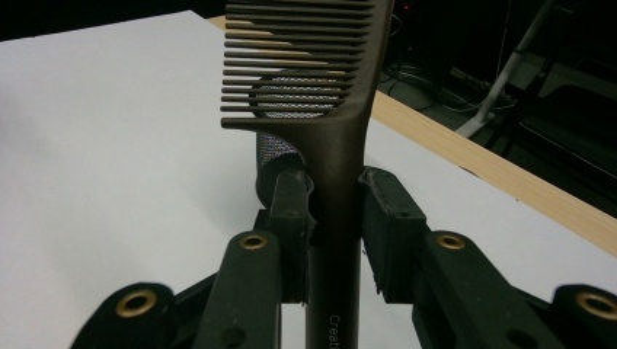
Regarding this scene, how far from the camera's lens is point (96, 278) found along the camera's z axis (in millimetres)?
221

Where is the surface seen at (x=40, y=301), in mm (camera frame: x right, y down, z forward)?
(-176, 84, 207)

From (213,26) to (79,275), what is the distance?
18.01 inches

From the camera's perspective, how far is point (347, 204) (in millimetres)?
88

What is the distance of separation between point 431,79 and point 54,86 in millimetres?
1713

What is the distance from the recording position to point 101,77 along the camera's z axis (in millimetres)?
397

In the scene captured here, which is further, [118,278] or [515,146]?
[515,146]

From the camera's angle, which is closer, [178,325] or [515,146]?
[178,325]

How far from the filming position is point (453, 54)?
1.482 m

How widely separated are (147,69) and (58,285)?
306 mm

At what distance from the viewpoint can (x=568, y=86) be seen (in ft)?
3.308

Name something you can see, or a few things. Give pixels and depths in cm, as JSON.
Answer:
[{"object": "comb", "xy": [342, 146], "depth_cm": 8.5}]

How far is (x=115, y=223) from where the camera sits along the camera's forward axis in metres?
0.254

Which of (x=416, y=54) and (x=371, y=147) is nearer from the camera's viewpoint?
(x=371, y=147)

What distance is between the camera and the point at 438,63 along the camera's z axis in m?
1.625

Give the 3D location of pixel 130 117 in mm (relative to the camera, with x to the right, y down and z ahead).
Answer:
(-198, -63, 350)

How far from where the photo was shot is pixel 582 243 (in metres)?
0.283

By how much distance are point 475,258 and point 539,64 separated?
159.5cm
